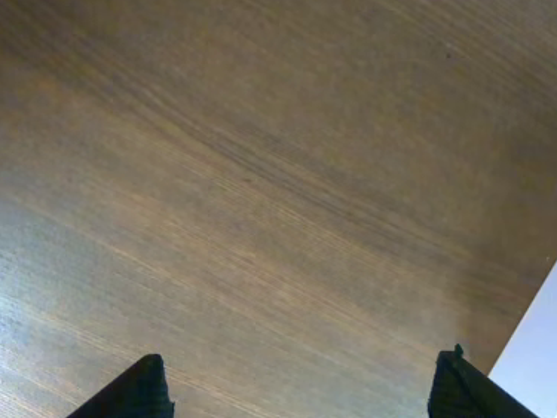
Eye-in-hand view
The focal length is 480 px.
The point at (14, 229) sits 39.3cm from the camera.
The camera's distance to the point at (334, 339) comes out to 40.1cm.
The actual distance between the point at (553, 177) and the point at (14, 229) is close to 44.5cm.
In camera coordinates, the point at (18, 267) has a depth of 39.4cm.
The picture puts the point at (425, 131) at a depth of 39.3cm.
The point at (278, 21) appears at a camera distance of 38.7cm.
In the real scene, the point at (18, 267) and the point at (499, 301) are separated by 39.7cm, point to point.
